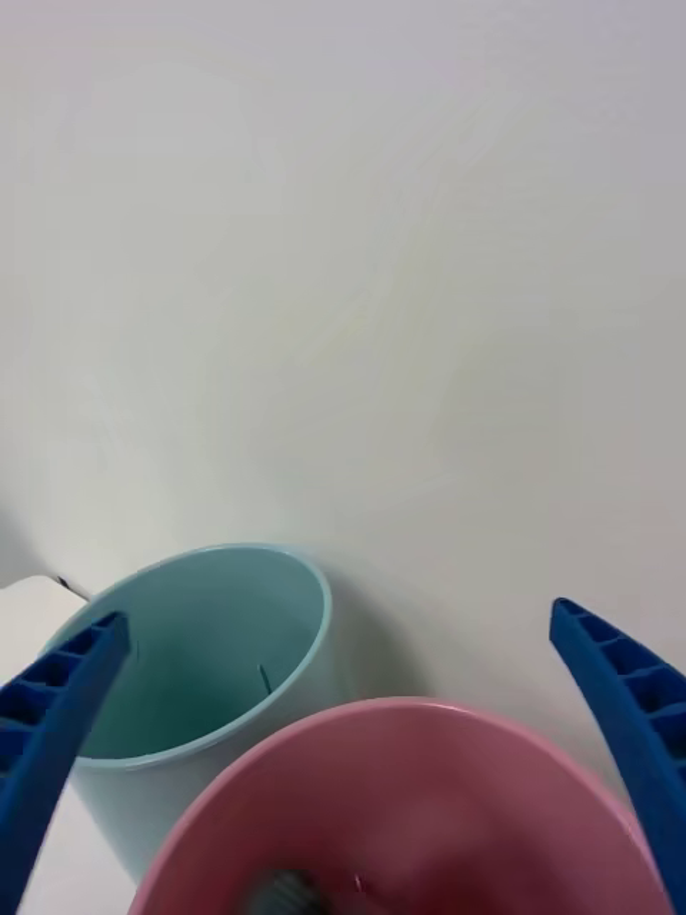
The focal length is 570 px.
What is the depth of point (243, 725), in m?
0.239
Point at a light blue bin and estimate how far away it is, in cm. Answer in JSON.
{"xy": [215, 658], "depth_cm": 39.7}
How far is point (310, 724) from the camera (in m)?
0.232
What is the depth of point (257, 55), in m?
0.240
